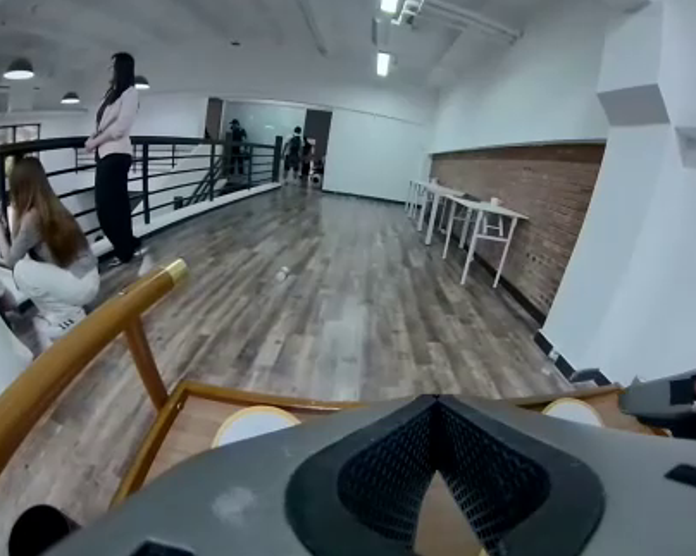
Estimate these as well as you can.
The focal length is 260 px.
(1) Depth estimate for pixel [598, 252], please. In millimeters, please.
Solution: roughly 959 mm
(2) which is deeper pixel [564, 372] or pixel [531, 400]
Solution: pixel [564, 372]
(3) How far is pixel [378, 155] to pixel [564, 372] (millimeters)?
Solution: roughly 5158 mm
